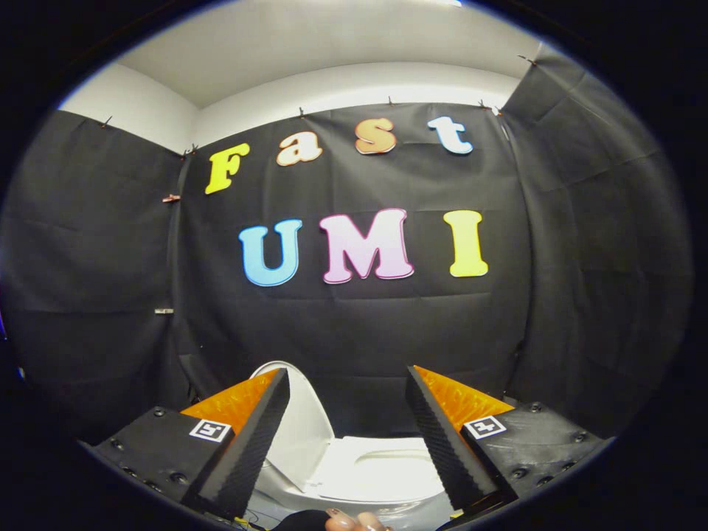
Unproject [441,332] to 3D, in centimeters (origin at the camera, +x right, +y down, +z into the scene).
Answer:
(34.0, 29.6, 86.0)

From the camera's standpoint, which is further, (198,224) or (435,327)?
(198,224)

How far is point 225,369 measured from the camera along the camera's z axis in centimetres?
101.8

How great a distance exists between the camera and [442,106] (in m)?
0.963

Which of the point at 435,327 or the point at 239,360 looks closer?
the point at 435,327

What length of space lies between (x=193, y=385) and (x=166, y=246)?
3.041ft

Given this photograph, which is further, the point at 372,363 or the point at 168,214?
the point at 168,214

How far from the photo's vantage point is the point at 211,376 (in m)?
1.037

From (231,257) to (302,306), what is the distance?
1.452ft

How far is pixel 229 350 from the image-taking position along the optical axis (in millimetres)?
1014

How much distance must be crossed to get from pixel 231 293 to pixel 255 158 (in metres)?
0.805

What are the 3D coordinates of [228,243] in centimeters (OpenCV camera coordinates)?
(-59.9, -12.5, 104.9)

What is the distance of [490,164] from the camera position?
2.961 feet

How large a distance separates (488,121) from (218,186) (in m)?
1.515

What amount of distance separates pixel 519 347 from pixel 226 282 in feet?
4.582

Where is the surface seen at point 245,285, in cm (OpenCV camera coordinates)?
(-48.8, 9.8, 101.3)

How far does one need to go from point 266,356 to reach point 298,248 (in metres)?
0.578

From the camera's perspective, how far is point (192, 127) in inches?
50.59

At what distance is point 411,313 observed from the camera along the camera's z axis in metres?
0.880

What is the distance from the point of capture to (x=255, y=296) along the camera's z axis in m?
1.001

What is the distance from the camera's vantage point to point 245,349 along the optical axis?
999 mm
